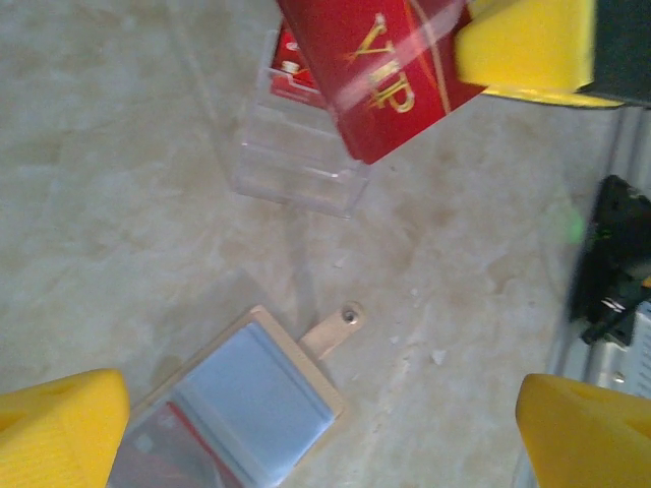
**Need depth of the spot at pixel <96, 375> from the camera.**
8.6 cm

**For the spot at pixel <524, 210> and the spot at pixel <186, 439>, which is farther from the camera?**
The spot at pixel <524, 210>

**Is the spot at pixel <128, 377> or is the spot at pixel <524, 411> the farther one from the camera?**
The spot at pixel <128, 377>

**ok so the spot at pixel <377, 284> and the spot at pixel <341, 423>, which one is further away from the camera in this shot**
The spot at pixel <377, 284>

**Straight-line distance, the spot at pixel <96, 375> to the spot at pixel <128, 377>?**
20.9 cm

